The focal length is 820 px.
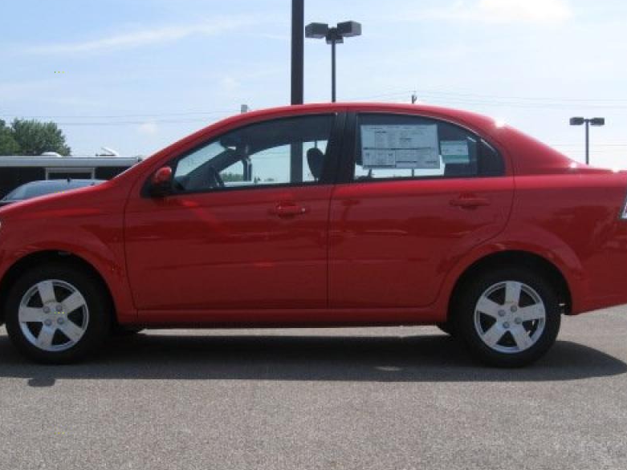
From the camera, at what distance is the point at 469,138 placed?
5753 mm

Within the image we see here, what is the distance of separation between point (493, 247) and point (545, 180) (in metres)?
0.60

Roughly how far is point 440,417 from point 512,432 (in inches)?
16.3

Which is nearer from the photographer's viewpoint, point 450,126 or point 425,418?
point 425,418

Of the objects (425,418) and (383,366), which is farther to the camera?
(383,366)

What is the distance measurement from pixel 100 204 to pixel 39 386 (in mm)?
1300

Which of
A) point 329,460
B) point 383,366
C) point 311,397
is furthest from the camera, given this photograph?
point 383,366

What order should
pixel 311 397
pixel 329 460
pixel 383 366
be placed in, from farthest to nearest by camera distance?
pixel 383 366 → pixel 311 397 → pixel 329 460

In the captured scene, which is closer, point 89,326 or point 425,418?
point 425,418

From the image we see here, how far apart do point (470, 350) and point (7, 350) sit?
3.48 m

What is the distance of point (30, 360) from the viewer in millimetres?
5717

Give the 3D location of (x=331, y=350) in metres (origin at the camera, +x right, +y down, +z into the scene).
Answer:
(0.14, 0.89, 6.39)

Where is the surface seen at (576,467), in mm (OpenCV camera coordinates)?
(1159, 1026, 3658)

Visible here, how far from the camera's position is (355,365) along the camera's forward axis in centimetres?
579

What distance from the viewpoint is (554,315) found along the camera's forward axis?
5.50m

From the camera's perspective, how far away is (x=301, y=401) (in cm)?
475

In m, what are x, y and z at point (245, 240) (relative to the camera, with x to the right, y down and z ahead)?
(-0.46, 0.04, 5.58)

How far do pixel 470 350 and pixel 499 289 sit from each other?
47cm

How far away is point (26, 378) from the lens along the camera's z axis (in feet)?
17.4

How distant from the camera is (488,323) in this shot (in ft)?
18.3

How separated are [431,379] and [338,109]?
1.99m

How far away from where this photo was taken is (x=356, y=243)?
18.2ft

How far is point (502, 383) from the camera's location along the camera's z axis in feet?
17.0
